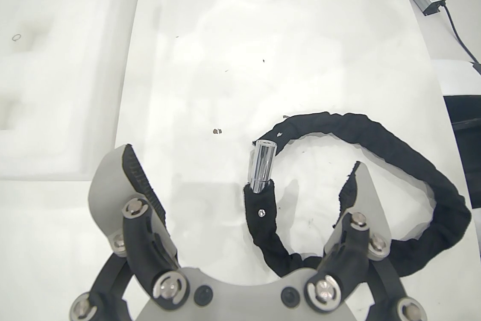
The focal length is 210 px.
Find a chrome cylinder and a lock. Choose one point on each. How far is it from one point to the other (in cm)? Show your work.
Chrome cylinder: at (261, 164), depth ≈ 18.0 cm
Lock: at (412, 166), depth ≈ 20.4 cm
Offset across the image ≈ 15.8 cm
Depth offset = 20.4 - 18.0 = 2.4 cm
Distance = √(offset across the image² + depth offset²) = √(15.8² + 2.4²) = 16.0 cm
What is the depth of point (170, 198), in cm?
20.4
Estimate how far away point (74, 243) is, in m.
0.189
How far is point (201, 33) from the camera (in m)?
0.250
